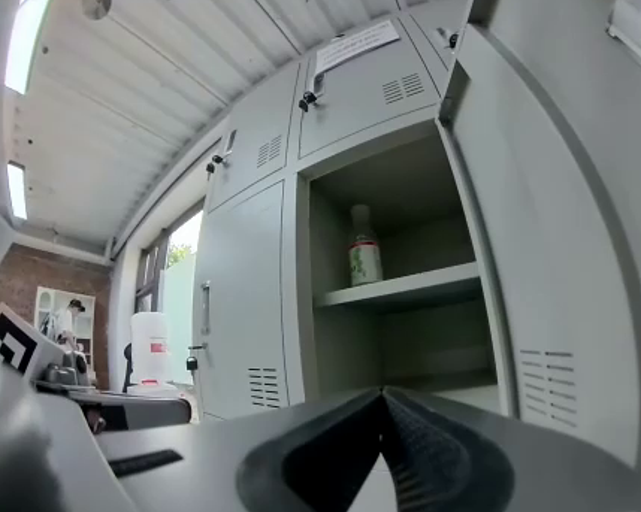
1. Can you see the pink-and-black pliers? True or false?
false
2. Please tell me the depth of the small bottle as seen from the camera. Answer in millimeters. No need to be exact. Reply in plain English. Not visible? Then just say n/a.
The z-distance from the camera to the small bottle is 442 mm.
